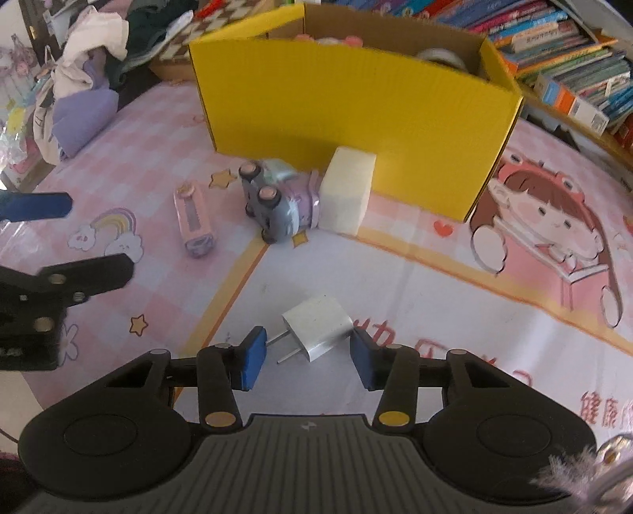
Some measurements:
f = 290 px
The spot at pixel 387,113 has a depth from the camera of seventeen centimetres.
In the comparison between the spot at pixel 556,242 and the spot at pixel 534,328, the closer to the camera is the spot at pixel 534,328.
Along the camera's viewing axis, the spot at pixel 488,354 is sixteen centimetres out.
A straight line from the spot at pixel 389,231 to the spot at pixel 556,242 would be eighteen centimetres long.
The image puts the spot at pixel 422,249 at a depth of twenty centimetres.
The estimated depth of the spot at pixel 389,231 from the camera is twenty-one centimetres.
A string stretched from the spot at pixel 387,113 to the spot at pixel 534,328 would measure eighteen centimetres.
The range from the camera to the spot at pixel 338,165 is nineteen centimetres.
